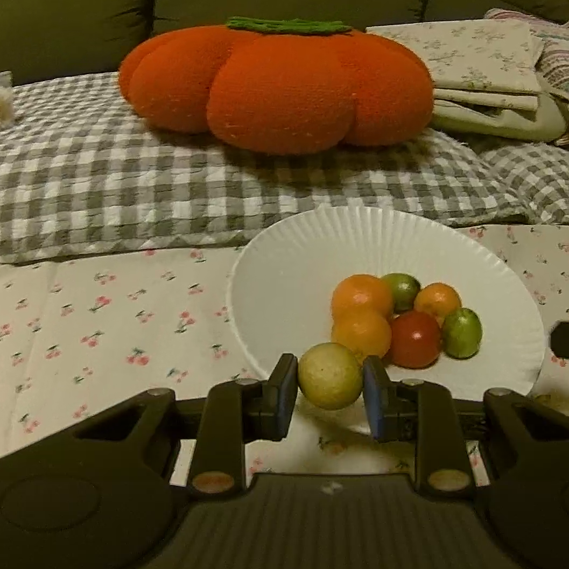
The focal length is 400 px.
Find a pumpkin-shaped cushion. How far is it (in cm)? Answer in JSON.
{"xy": [275, 81], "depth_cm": 30.4}
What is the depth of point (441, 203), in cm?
38.9
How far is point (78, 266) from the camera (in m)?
0.29
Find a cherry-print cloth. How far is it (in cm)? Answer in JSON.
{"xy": [67, 316], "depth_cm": 25.0}
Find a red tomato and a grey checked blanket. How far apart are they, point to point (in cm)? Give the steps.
Red tomato: pixel (416, 339), depth ≈ 24.2 cm
Grey checked blanket: pixel (67, 178), depth ≈ 29.5 cm
Gap in the image plane ≈ 31.3 cm
Depth gap = 29.5 − 24.2 = 5.3 cm
Total distance = √(gap in the image plane² + depth gap²) = √(31.3² + 5.3²) = 31.7 cm
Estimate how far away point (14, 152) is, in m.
0.30
